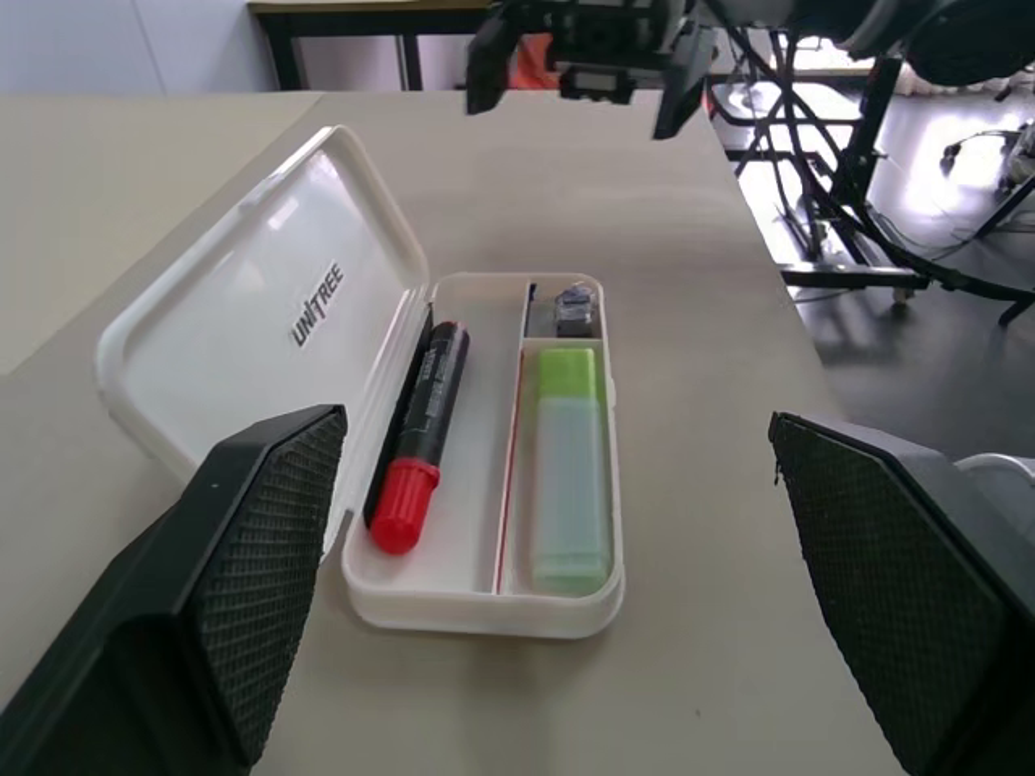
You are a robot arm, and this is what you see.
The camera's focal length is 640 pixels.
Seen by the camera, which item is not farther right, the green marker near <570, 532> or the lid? The lid.
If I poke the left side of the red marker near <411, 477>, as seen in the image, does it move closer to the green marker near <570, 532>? Yes.
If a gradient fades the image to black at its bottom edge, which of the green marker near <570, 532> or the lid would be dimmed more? The green marker.
